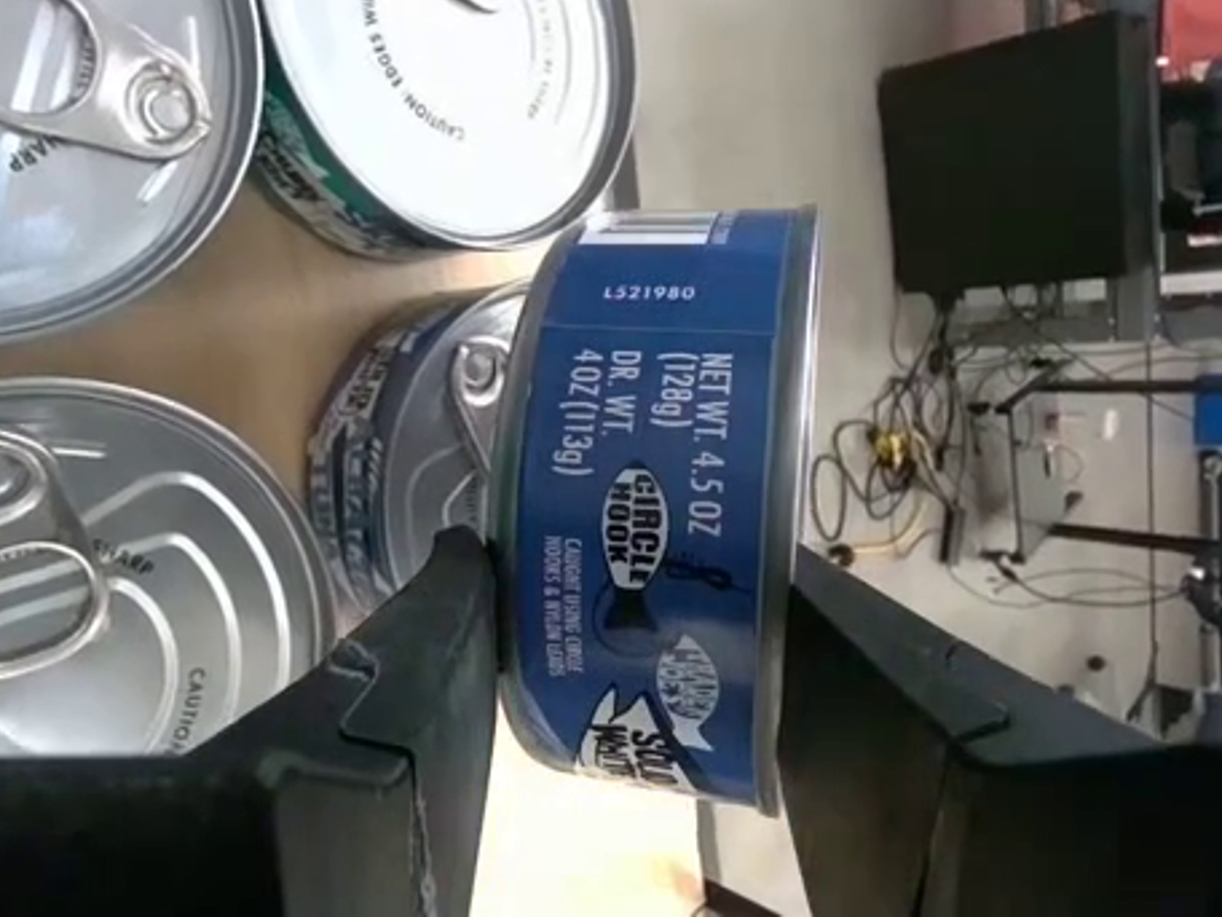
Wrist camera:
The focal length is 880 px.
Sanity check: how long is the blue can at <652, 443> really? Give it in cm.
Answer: About 7 cm
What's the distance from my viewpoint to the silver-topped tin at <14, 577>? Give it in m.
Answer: About 0.11 m
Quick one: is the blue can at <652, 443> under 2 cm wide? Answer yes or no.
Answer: No
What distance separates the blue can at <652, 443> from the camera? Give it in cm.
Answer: About 9 cm
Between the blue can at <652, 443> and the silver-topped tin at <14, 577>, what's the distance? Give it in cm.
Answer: About 8 cm
